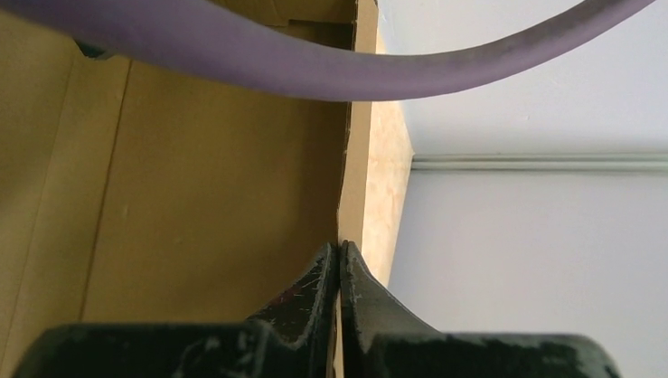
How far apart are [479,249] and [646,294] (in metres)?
0.254

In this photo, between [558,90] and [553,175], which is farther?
[553,175]

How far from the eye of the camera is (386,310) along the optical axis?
7.9 cm

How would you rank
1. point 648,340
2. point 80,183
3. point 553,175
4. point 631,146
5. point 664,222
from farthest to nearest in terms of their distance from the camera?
point 553,175, point 631,146, point 664,222, point 648,340, point 80,183

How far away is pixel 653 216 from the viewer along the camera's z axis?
2.037ft

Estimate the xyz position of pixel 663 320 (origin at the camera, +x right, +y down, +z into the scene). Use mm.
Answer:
(480, 192, 541)

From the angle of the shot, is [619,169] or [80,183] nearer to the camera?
[80,183]

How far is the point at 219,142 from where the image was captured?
18.4cm

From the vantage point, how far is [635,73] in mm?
542

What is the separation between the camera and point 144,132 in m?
0.188

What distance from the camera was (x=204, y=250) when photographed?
0.179m

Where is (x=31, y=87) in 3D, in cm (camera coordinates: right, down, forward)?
(-12.0, -4.0, 15.9)

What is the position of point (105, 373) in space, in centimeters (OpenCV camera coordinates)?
(-1.8, 1.5, 3.1)

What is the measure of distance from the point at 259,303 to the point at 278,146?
0.071 metres

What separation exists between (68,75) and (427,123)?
65.1cm

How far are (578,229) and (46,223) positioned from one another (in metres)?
0.734

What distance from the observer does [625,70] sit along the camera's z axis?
543 mm

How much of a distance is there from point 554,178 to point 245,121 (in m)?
0.710

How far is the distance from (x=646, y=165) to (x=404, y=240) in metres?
0.447

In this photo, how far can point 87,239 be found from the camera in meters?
0.182

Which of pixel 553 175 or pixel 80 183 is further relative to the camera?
pixel 553 175

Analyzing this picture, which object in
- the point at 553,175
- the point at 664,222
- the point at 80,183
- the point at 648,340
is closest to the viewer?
the point at 80,183

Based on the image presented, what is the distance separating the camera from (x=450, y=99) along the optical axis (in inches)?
26.86
